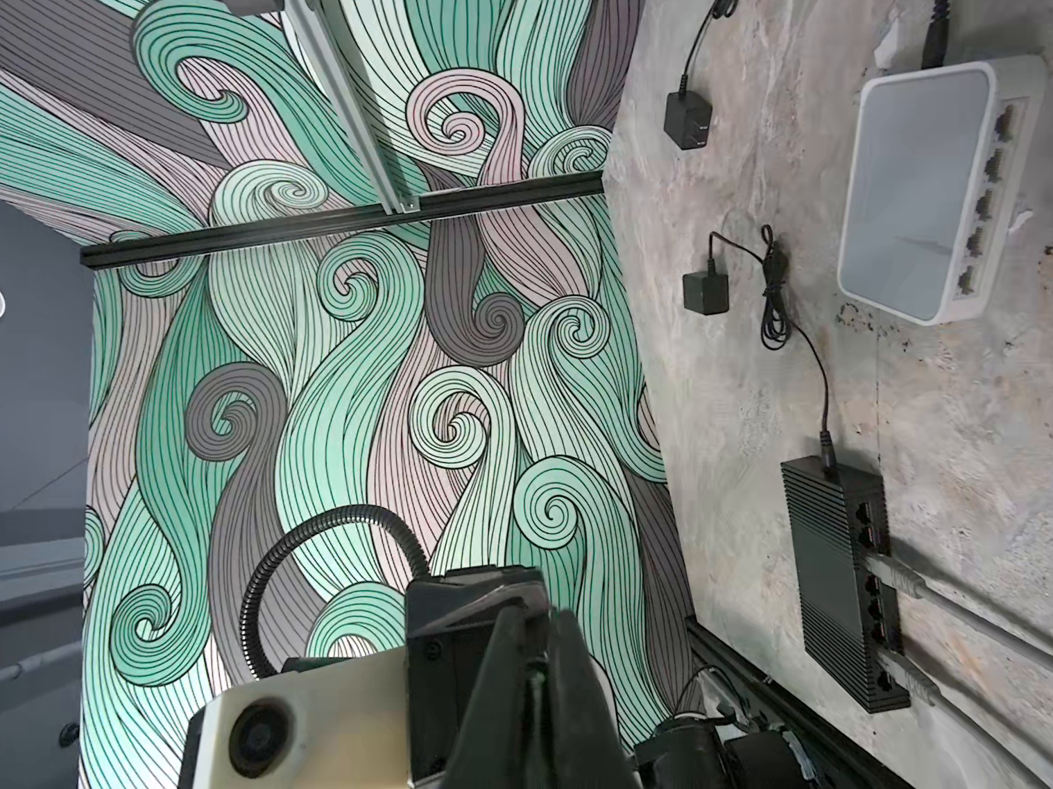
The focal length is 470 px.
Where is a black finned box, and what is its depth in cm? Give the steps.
Position in the image: (837, 504)
Opposite edges: (831, 474), (862, 706)
Apparent span = √((862 − 831)² + (706 − 474)²) = 234 px
Real span ≈ 14.3 cm
Depth = focal length × real span ÷ apparent span = 470 × 14.3 ÷ 234 = 28.7 cm
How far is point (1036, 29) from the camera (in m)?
0.182
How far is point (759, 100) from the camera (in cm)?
36.4
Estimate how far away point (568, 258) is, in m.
0.885
